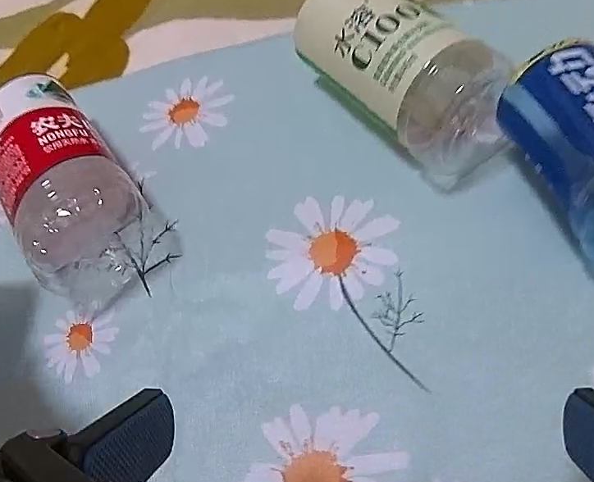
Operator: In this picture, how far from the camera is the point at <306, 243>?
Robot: 279 millimeters
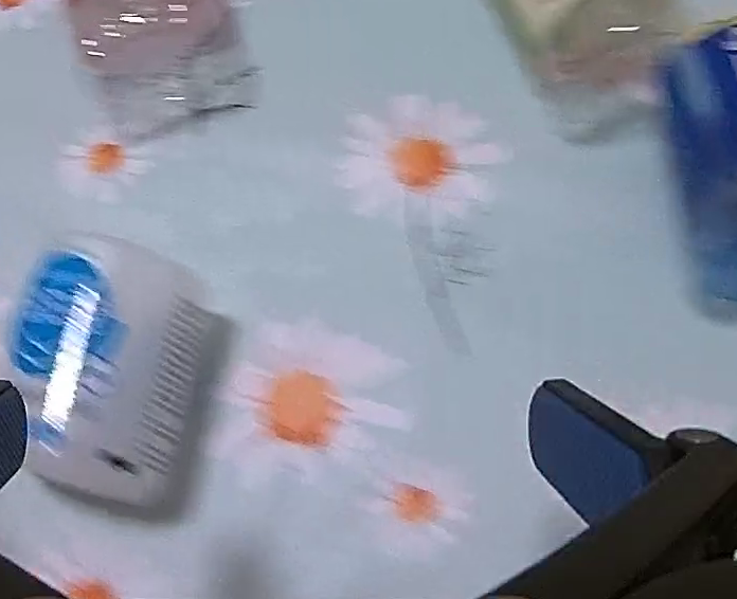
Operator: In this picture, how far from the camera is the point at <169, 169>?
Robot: 301 millimeters
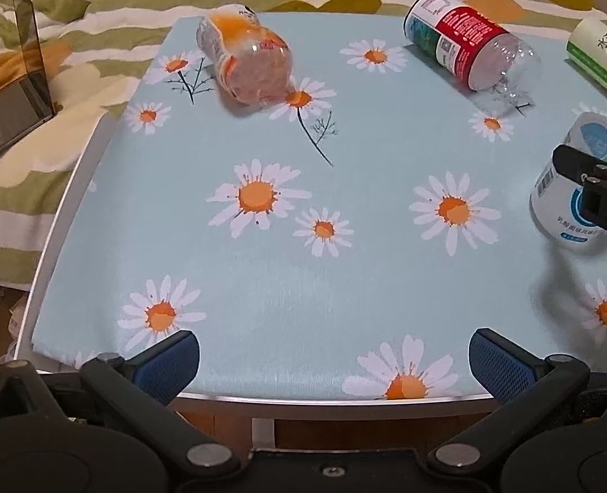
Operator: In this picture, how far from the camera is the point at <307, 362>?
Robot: 217 millimeters
